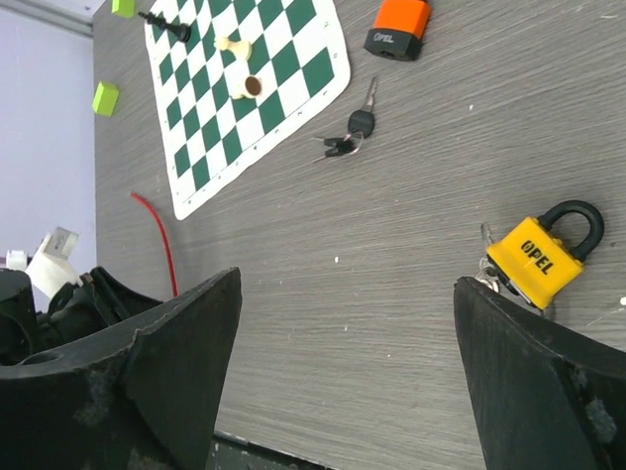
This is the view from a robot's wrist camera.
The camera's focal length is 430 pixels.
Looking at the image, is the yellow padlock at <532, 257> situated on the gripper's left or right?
I'd say right.

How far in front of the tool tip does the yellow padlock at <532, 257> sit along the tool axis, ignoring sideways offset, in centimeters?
It's 7.0 cm.

